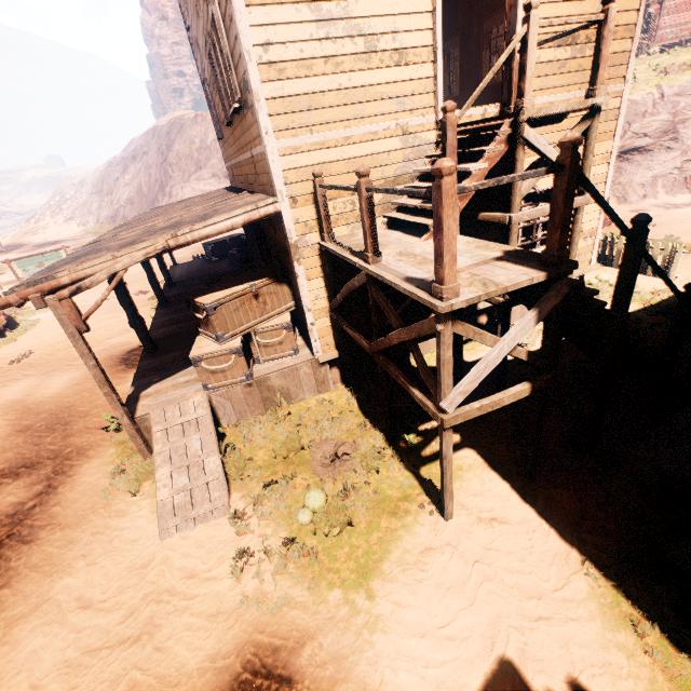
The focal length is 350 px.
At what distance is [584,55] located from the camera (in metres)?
6.87

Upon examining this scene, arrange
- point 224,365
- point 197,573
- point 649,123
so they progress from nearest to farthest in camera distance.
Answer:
point 197,573, point 224,365, point 649,123

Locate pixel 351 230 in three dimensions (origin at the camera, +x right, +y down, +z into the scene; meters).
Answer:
(0.11, -2.21, 6.63)

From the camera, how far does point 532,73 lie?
463 centimetres

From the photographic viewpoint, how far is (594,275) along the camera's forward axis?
11141mm

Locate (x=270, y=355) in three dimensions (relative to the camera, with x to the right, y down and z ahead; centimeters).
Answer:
(-166, 23, 764)

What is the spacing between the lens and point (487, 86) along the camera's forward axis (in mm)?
10562

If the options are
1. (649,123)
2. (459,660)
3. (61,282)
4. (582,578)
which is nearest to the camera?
(459,660)

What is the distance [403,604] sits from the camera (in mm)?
4105

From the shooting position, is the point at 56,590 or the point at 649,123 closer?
the point at 56,590

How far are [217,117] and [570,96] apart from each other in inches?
387

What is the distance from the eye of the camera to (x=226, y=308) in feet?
21.9

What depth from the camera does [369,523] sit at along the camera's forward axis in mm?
5035

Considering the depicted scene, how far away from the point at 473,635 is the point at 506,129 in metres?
6.39

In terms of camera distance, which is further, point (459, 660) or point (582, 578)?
point (582, 578)

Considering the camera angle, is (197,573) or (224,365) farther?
(224,365)

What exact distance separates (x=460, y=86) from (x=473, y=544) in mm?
13539

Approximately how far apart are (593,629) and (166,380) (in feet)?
26.3

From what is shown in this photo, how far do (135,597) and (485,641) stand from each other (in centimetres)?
444

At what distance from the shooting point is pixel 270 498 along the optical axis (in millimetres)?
5625

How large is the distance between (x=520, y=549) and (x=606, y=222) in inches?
641

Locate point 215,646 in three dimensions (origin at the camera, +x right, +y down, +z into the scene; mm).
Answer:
(-1521, 3515, 4039)

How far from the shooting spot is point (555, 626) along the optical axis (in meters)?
3.69
